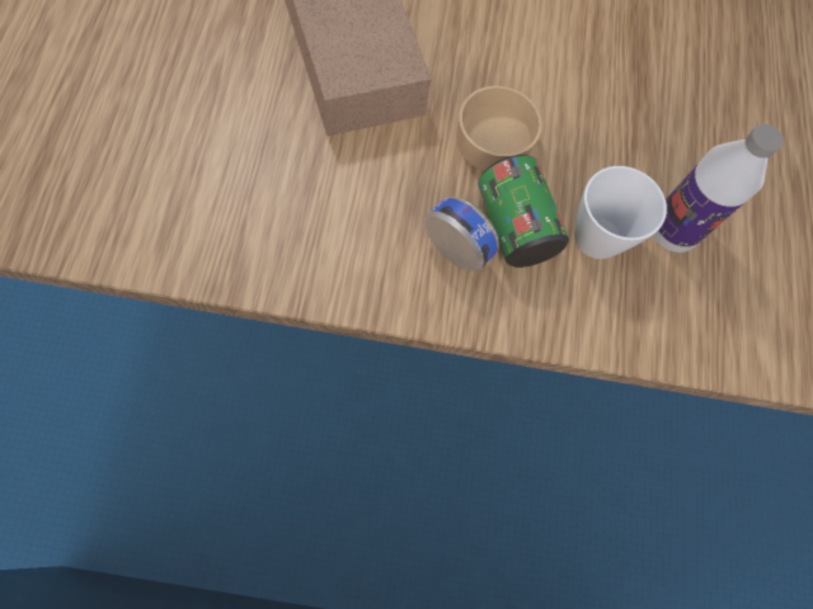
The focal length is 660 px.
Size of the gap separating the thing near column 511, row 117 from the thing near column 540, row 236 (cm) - 1.7 centimeters
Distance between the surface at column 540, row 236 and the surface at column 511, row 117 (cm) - 21.0 centimeters
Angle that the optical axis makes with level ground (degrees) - 69 degrees
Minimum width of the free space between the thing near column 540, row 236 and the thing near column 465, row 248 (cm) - 0.7 centimeters
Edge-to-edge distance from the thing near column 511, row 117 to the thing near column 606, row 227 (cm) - 8.8 centimeters
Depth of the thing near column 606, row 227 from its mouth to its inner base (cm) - 8.4 centimeters
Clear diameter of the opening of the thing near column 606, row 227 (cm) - 8.5 centimeters
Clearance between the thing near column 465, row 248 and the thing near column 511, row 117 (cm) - 8.5 centimeters
